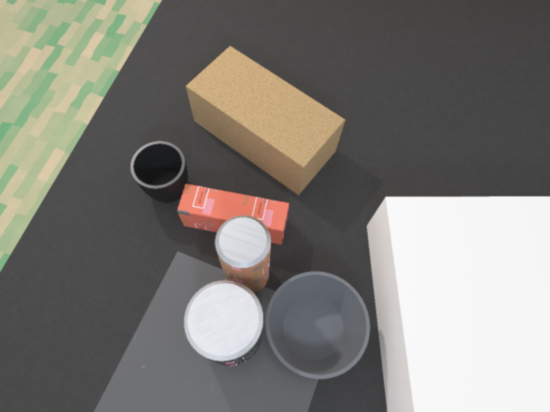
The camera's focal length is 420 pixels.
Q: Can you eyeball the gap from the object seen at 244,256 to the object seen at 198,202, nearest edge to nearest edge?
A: 0.020 metres
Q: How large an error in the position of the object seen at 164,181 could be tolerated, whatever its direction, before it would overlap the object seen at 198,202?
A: 0.005 metres
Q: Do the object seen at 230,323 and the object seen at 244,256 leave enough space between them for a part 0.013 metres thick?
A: no
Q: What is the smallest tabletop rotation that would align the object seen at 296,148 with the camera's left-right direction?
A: 38 deg
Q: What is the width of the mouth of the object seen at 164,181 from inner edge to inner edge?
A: 0.058 metres
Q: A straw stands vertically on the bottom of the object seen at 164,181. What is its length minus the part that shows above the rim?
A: 0.058 metres
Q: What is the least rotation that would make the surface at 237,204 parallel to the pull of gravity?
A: 90 deg
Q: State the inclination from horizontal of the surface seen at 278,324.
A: 64 deg
